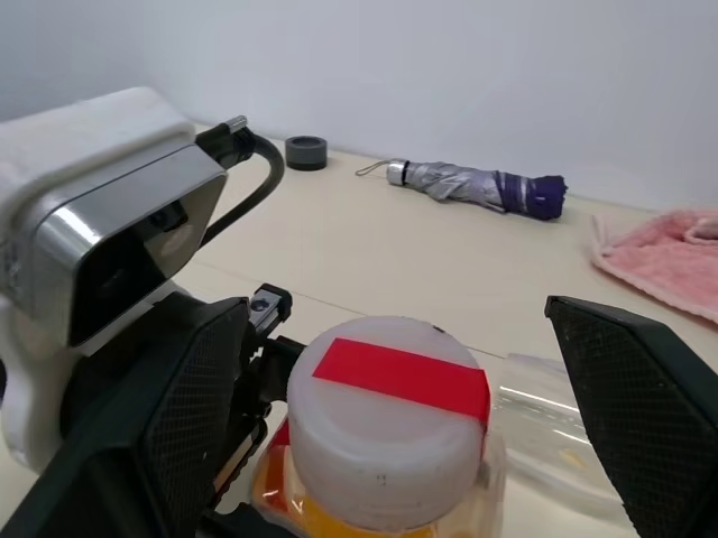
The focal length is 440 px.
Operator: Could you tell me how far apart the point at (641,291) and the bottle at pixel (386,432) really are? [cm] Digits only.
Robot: 44.8
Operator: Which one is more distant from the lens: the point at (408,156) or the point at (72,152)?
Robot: point at (408,156)
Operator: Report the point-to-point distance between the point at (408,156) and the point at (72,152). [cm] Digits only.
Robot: 64.3
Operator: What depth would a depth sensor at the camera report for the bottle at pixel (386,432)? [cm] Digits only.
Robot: 8.9
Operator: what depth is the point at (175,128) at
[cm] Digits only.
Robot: 10.1
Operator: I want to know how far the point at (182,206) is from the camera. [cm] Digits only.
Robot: 9.8
